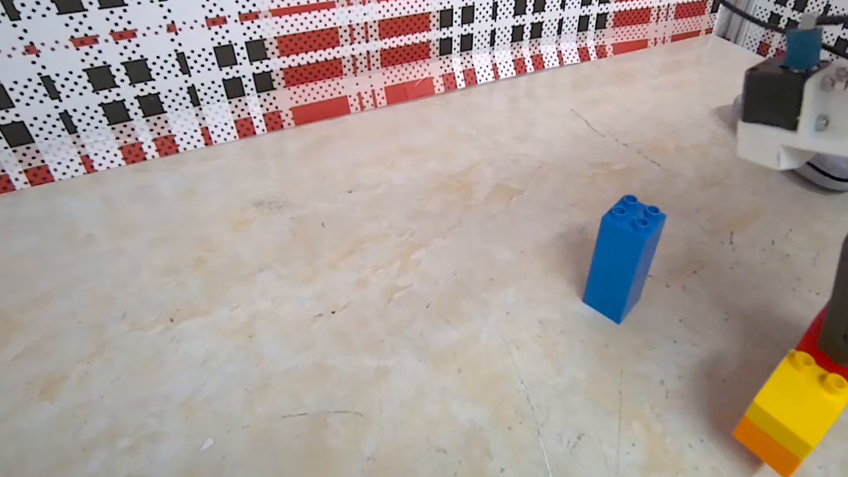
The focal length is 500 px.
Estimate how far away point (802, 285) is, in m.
0.40
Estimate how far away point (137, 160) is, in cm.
52.2
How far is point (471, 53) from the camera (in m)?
0.67
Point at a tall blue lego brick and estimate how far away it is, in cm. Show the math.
Pixel: (630, 230)
Edges: (602, 313), (639, 202)
Apparent span = √((639 - 602)² + (313 - 202)²) = 117 px
Real span ≈ 8.1 cm
Depth = focal length · real span / apparent span = 500 · 8.1 / 117 = 34.6 cm
